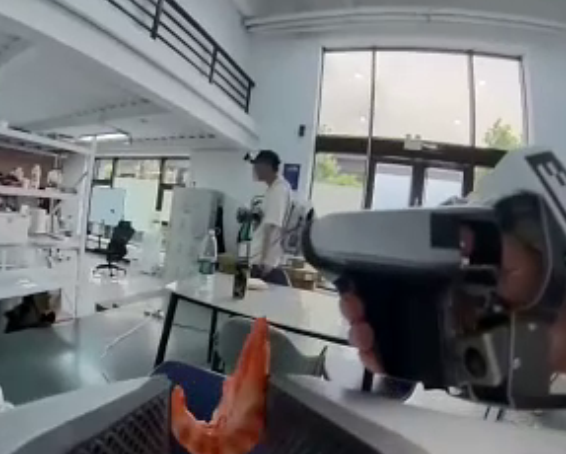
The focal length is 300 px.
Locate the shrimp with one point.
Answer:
(229,405)

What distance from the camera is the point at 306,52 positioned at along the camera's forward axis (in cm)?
506.9

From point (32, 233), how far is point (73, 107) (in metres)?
2.78

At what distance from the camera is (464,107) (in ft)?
15.00

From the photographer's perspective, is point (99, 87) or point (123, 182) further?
point (123, 182)

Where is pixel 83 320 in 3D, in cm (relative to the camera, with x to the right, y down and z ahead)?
(-178.7, 87.1, 225.0)

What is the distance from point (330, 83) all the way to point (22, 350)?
5620 mm

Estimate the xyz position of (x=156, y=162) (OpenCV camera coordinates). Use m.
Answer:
(-2.674, -1.411, 5.930)

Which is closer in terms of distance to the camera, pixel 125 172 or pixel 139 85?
pixel 139 85

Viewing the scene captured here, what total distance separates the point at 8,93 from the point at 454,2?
677.9 cm

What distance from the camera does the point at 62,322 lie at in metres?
2.08

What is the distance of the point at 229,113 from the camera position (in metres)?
4.14

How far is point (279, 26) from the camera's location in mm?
4706

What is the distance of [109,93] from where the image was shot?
10.836ft

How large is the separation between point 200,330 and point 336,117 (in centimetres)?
408.2

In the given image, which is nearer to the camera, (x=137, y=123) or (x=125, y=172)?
(x=137, y=123)

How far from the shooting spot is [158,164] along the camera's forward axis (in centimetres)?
591.0

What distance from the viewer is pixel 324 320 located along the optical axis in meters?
1.33
